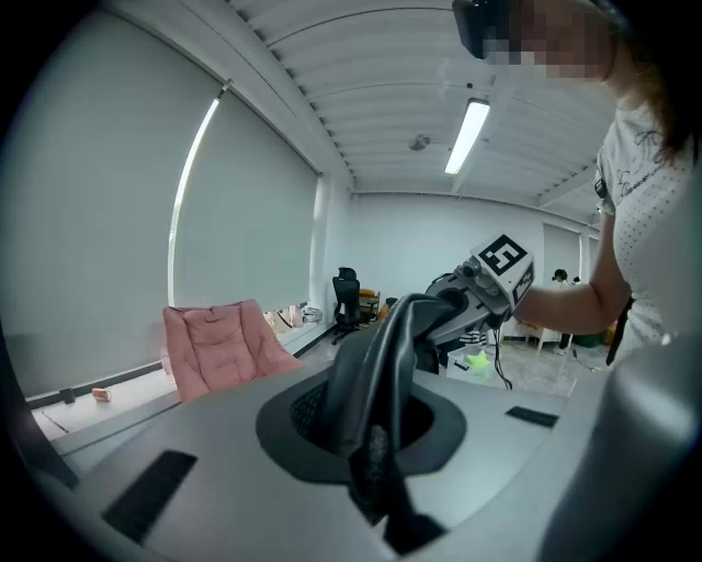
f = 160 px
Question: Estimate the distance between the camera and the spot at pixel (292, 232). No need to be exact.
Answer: 2.0 metres.

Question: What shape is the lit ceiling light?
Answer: A long, thin rectangle

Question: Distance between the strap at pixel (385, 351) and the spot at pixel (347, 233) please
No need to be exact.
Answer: Around 3.5 metres, point to point.

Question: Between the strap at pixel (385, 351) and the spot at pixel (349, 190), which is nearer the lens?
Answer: The closer one is the strap at pixel (385, 351).

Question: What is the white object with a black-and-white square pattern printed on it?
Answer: It is a marker block with a printed square code, attached to a hand-held gripper.

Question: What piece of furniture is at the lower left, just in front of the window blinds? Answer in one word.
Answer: Chair

